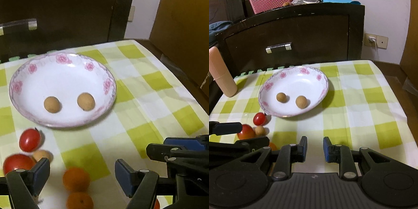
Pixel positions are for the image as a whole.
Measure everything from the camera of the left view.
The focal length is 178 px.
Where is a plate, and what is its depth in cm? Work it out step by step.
Position in the image: (27, 72)
Edge pixels: (9, 96), (116, 83)
Apparent size = sqrt((116 - 9)^2 + (96 - 83)^2) = 108 px
True size: about 18.0 cm
Distance = focal length * true size / apparent size = 178 * 18.0 / 108 = 29.7 cm
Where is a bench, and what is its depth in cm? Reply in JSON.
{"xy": [24, 5], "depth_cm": 29.0}
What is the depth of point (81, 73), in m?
0.34
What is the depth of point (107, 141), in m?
0.27
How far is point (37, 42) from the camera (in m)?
0.37
